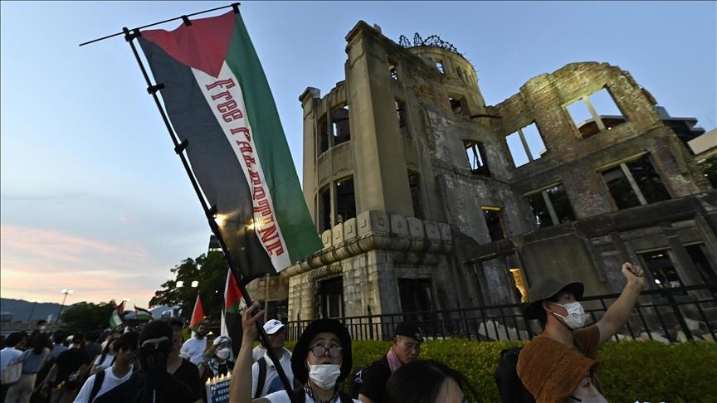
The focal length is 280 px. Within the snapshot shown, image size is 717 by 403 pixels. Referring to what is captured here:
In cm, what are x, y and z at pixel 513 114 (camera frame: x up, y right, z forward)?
(626, 1117, 2003)

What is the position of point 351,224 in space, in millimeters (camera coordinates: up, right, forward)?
(-935, -289, 11367)

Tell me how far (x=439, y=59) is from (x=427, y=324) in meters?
21.6

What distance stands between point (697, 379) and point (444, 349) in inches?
116

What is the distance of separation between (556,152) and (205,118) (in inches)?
794

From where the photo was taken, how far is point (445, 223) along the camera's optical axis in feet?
43.5

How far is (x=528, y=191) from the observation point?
17.6 metres

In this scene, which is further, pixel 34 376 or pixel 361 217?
pixel 361 217

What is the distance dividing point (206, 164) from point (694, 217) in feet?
41.4

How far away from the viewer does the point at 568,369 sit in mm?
1686

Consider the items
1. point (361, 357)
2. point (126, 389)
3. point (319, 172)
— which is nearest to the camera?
point (126, 389)

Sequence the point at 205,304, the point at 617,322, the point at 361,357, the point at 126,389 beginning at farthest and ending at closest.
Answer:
the point at 205,304 > the point at 361,357 > the point at 617,322 > the point at 126,389

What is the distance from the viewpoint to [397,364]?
9.72 feet

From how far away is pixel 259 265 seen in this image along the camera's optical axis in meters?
2.75

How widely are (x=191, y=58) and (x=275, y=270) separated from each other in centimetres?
268

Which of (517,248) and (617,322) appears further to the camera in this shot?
(517,248)

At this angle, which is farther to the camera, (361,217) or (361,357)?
(361,217)

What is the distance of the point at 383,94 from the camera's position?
14.6 metres

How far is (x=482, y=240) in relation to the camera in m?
14.2

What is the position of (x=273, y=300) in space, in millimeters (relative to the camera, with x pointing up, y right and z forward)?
(-5501, -4718, 15391)

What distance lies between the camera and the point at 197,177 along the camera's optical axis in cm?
271

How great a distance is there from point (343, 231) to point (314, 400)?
970 cm

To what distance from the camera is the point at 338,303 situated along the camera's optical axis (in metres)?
15.9
